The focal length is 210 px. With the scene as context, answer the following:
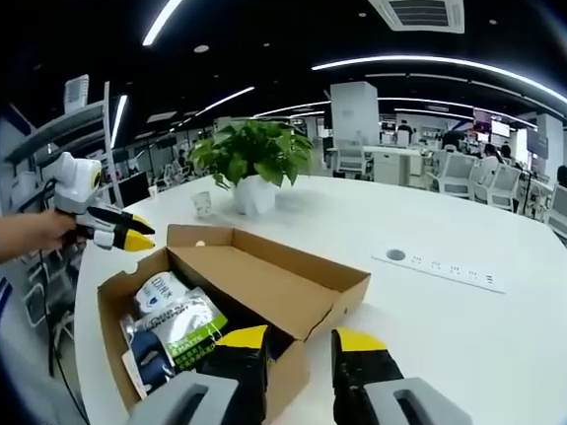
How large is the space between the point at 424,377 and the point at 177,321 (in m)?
0.283

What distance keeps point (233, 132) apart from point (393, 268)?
1.612 ft

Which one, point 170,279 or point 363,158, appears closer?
point 170,279

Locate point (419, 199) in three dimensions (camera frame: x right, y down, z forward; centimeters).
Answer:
(50.4, -5.9, 65.8)

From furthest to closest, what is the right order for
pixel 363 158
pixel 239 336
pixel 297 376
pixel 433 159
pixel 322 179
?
pixel 363 158
pixel 433 159
pixel 322 179
pixel 297 376
pixel 239 336

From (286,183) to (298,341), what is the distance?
3.069 feet

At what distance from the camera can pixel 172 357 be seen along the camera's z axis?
0.457 ft

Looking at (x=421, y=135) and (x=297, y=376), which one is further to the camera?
(x=421, y=135)

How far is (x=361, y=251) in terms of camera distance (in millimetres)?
395

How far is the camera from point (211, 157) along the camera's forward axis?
58.9 centimetres

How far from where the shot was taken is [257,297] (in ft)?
0.703

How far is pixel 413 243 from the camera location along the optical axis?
394 millimetres

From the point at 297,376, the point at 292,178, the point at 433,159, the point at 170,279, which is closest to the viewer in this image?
the point at 297,376

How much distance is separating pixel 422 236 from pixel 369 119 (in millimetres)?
5095

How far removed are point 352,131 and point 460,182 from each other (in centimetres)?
343.3

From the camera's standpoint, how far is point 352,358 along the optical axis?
66 millimetres

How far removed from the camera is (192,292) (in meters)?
0.233

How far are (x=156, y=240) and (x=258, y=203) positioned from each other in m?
0.358

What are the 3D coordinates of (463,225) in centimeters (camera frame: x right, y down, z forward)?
(51.6, 2.3, 43.3)

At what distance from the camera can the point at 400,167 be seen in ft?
8.880

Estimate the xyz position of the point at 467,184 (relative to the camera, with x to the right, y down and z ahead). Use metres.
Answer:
(2.139, -0.395, 1.720)

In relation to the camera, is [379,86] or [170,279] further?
[379,86]

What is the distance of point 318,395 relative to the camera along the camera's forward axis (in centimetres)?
14.8
